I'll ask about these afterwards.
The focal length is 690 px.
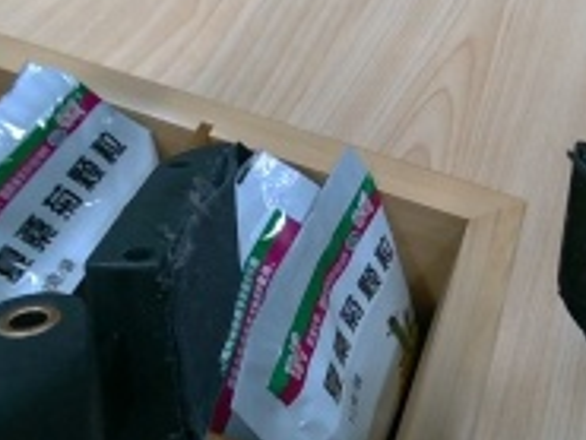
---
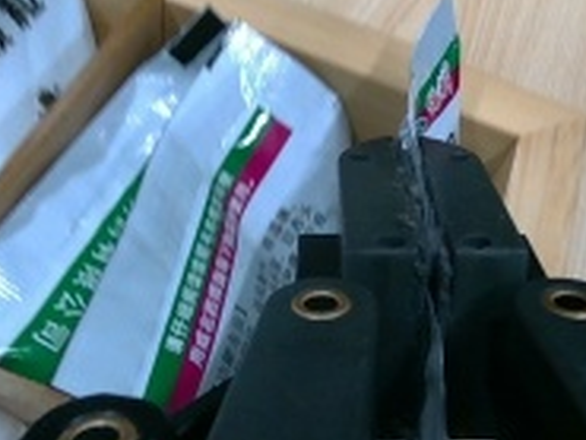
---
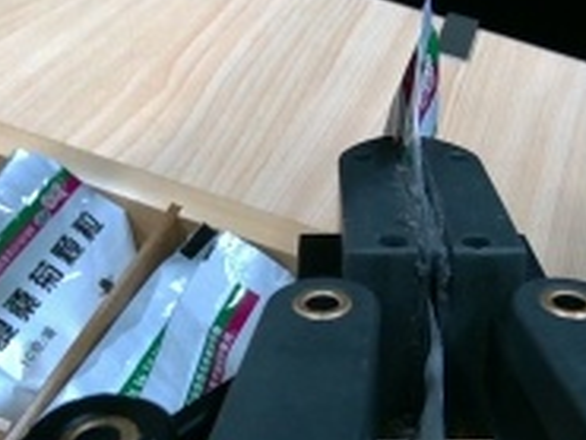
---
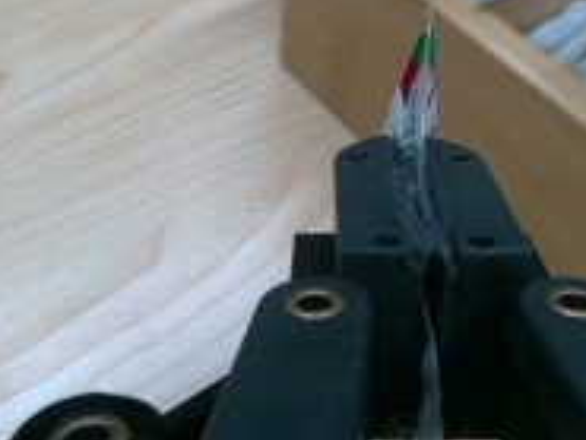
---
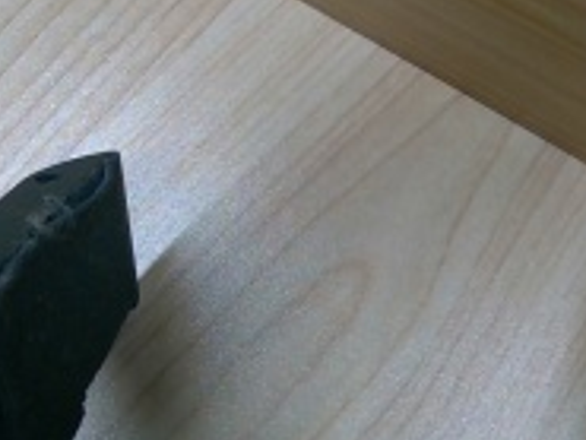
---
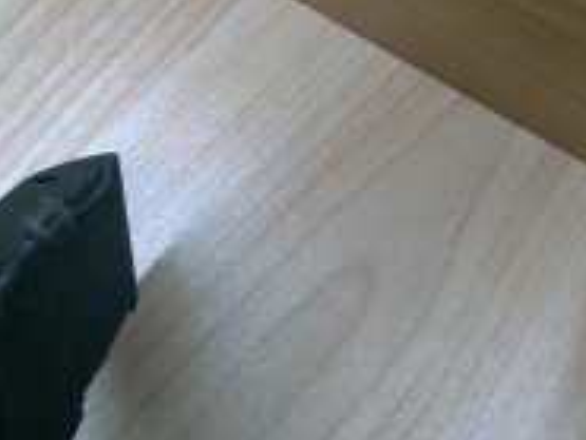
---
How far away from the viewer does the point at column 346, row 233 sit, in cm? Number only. 10.5
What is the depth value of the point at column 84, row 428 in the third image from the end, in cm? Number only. 6.3
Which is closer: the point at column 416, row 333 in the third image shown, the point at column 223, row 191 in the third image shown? point at column 416, row 333 in the third image shown
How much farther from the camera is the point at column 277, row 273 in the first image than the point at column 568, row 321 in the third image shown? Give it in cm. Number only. 7.7
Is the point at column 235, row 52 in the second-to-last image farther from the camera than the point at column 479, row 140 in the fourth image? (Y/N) N
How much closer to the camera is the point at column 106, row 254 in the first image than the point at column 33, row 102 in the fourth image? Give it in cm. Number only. 18.4
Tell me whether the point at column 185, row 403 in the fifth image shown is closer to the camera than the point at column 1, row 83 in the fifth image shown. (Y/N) Y
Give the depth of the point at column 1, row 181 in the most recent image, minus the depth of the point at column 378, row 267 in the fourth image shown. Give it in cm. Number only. 2.7
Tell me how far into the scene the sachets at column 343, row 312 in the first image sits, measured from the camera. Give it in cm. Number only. 14.7
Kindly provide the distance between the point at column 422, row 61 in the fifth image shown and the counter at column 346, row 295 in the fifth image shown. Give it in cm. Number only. 4.2
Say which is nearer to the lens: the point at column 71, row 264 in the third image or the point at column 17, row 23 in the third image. point at column 71, row 264 in the third image
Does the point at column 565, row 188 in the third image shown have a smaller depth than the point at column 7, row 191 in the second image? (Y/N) N
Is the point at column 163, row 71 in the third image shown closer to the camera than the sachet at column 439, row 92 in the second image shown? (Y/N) N
